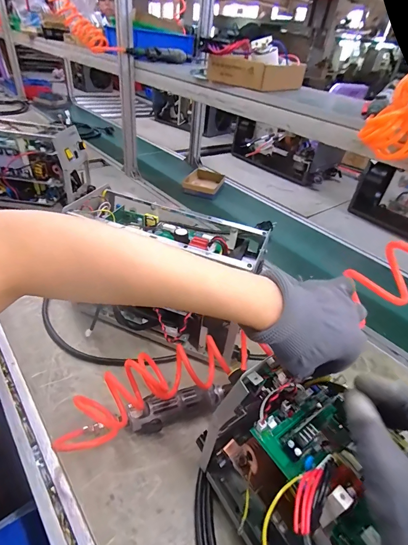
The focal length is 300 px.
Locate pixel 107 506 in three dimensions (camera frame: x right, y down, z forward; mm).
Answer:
(-124, 300, 380)

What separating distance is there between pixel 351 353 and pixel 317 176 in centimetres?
124.2

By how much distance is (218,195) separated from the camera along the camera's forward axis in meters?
1.159

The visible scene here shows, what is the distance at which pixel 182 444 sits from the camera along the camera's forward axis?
45.1 centimetres

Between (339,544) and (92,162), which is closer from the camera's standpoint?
(339,544)

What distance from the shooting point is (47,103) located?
6.927 feet

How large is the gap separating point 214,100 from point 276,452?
0.830m

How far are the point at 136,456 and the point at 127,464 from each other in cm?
1.5

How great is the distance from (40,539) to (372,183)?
1.327 m

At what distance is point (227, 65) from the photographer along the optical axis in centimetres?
72.9

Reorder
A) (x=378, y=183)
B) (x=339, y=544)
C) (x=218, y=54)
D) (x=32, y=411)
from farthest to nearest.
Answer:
(x=378, y=183) > (x=218, y=54) > (x=32, y=411) > (x=339, y=544)

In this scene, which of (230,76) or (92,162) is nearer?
(230,76)

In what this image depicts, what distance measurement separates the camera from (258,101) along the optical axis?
728mm

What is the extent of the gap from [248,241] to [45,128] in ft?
2.491

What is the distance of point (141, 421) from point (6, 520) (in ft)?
0.910

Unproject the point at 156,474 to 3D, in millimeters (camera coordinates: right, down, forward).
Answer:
(-67, 285, 418)

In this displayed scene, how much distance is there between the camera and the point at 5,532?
17.00 inches

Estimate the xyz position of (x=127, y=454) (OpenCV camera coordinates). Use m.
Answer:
(-0.111, 0.265, 0.430)

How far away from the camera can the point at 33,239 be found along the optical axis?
0.208 meters

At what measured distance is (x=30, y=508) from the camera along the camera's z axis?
1.562 feet

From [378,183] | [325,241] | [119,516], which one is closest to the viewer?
[119,516]

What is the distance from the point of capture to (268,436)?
0.291m

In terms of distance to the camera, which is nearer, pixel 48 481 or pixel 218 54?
pixel 48 481
